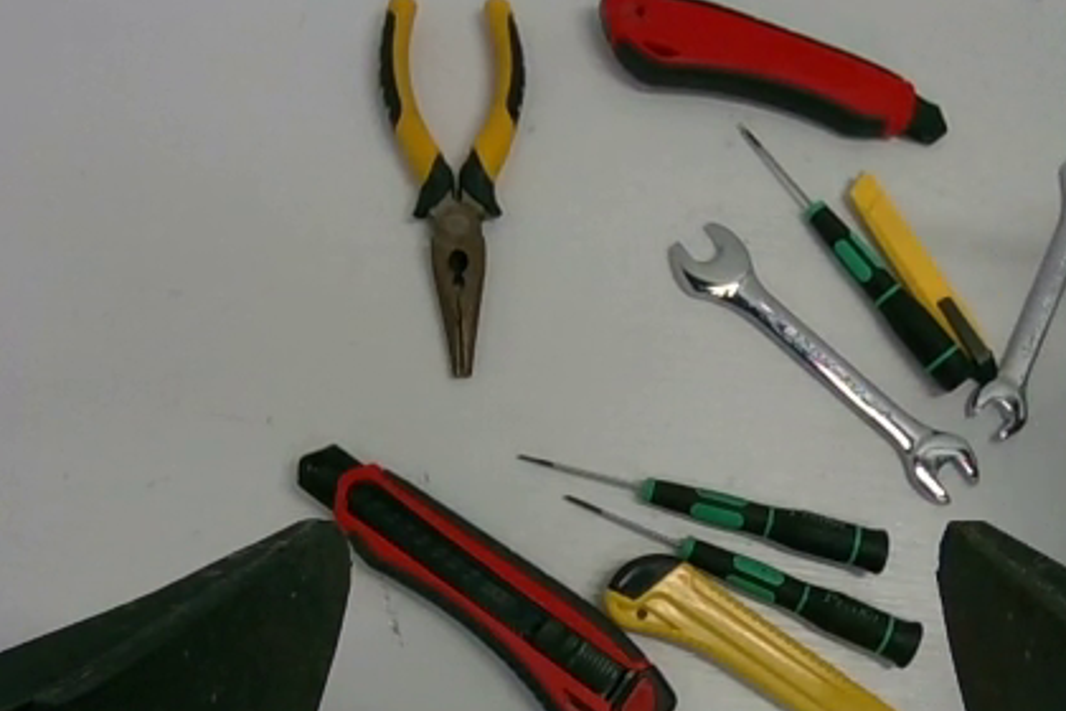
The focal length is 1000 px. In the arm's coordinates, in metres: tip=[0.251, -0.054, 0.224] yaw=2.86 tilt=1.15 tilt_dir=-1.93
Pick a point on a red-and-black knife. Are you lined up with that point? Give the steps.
Red-and-black knife: at (574, 658)
Where the gripper would land if lowered vertically: (561, 629)
Offset right in the image ≈ 0.005 m
Offset up in the image ≈ -0.010 m
Image right, in the arm's axes = (cos(yaw), sin(yaw)) = (cos(2.86), sin(2.86)) = (-0.961, 0.278)
Image up, in the arm's axes = (-sin(yaw), cos(yaw)) = (-0.278, -0.961)
Move = offset right × image right + offset up × image up = 0.005 × (-0.961, 0.278) + (-0.010) × (-0.278, -0.961) = (-0.002, 0.011) m
New position = tip + move = (0.251, -0.054) + (-0.002, 0.011) = (0.249, -0.043) m
Distance to move = √((-0.002)² + 0.011²) = 0.011 m
Lined up (within 0.02 m)? 0.011 < 0.02, so yes
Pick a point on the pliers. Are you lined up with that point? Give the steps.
Pliers: at (455, 201)
Where the gripper would land if lowered vertically: (561, 629)
Offset right in the image ≈ -0.046 m
Offset up in the image ≈ 0.165 m
Image right, in the arm's axes = (cos(yaw), sin(yaw)) = (cos(2.86), sin(2.86)) = (-0.961, 0.278)
Image up, in the arm's axes = (-sin(yaw), cos(yaw)) = (-0.278, -0.961)
Move = offset right × image right + offset up × image up = -0.046 × (-0.961, 0.278) + 0.165 × (-0.278, -0.961) = (-0.002, -0.171) m
New position = tip + move = (0.251, -0.054) + (-0.002, -0.171) = (0.249, -0.225) m
Distance to move = √((-0.002)² + (-0.171)²) = 0.171 m
Lined up (within 0.02 m)? 0.171 ≥ 0.02, so no
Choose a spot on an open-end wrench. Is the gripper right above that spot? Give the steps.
Open-end wrench: at (727, 280)
Where the gripper would land if lowered vertically: (561, 629)
Offset right in the image ≈ 0.064 m
Offset up in the image ≈ 0.141 m
Image right, in the arm's axes = (cos(yaw), sin(yaw)) = (cos(2.86), sin(2.86)) = (-0.961, 0.278)
Image up, in the arm's axes = (-sin(yaw), cos(yaw)) = (-0.278, -0.961)
Move = offset right × image right + offset up × image up = 0.064 × (-0.961, 0.278) + 0.141 × (-0.278, -0.961) = (-0.101, -0.118) m
New position = tip + move = (0.251, -0.054) + (-0.101, -0.118) = (0.150, -0.172) m
Distance to move = √((-0.101)² + (-0.118)²) = 0.155 m
Lined up (within 0.02 m)? 0.155 ≥ 0.02, so no
